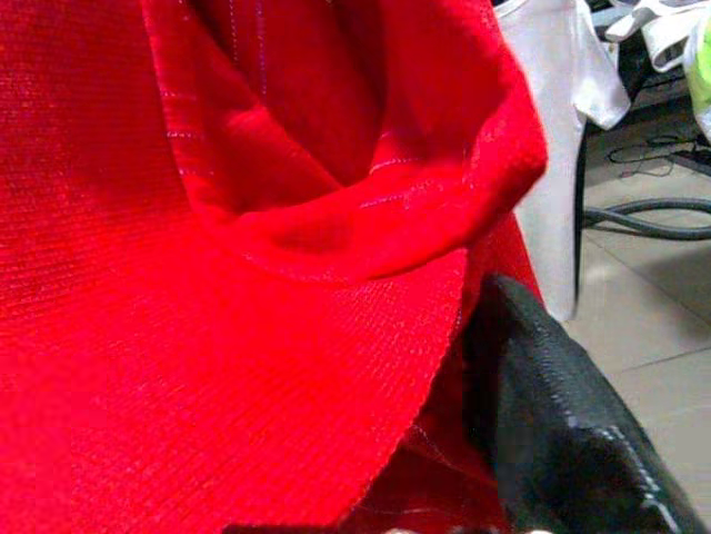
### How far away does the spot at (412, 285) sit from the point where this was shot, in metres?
0.067 metres

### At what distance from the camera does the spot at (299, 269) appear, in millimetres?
80 millimetres

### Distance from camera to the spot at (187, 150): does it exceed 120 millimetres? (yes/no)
no

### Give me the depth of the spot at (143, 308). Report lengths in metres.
0.072 metres

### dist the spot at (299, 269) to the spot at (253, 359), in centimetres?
2.0 centimetres

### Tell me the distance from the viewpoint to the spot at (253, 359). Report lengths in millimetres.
65 millimetres

